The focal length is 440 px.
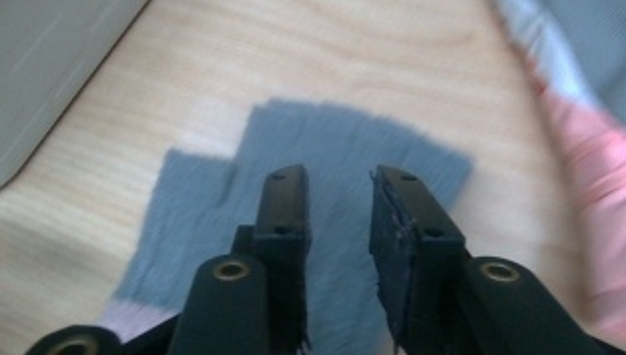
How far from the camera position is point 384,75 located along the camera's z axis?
0.706ft

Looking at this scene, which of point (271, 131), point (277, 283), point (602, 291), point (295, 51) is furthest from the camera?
point (295, 51)

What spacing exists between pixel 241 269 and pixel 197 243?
0.110 meters

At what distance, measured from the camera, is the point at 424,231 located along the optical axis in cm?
7.7

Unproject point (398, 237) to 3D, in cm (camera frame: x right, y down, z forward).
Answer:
(1.6, 1.2, 8.5)

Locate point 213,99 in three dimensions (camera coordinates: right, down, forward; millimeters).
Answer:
(-50, -40, 219)

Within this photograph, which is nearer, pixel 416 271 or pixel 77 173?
pixel 416 271

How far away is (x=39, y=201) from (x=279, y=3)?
0.163m

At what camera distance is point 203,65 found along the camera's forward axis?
0.756 ft

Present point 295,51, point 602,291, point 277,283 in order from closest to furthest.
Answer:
point 277,283, point 602,291, point 295,51

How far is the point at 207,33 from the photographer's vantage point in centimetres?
24.2

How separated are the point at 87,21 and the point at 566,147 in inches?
8.93

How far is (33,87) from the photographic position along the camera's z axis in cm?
20.0

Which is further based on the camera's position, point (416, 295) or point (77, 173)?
point (77, 173)

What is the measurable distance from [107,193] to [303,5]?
0.474 ft

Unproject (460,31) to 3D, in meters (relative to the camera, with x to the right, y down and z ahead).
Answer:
(0.074, -0.074, 0.223)

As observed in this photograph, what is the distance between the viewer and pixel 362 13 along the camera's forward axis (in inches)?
9.30

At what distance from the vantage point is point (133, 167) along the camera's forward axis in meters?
0.205

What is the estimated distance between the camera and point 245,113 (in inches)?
8.40

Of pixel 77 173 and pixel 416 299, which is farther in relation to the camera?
pixel 77 173

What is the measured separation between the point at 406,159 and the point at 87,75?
17.2 centimetres

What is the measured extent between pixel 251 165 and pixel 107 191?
0.071 metres

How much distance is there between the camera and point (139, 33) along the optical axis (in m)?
0.247
